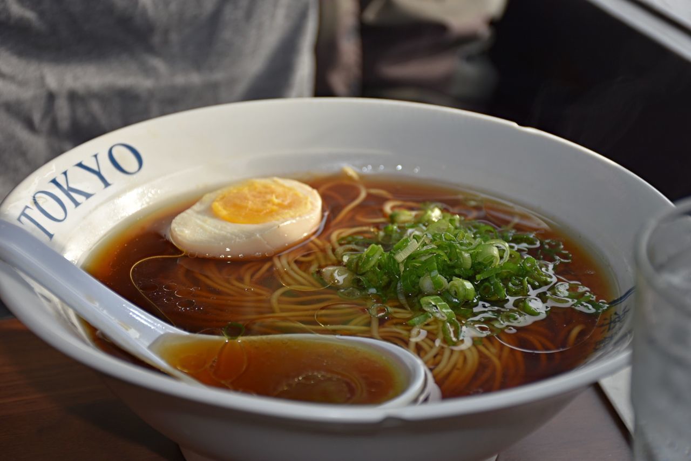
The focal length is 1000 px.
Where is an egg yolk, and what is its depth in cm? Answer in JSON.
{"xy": [259, 202], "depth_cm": 35.1}
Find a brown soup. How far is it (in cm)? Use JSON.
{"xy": [333, 313], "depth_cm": 30.3}
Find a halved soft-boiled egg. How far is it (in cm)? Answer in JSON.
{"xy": [249, 219], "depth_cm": 34.5}
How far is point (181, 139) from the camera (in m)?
0.357
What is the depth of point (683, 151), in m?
0.440
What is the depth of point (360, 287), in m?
0.314
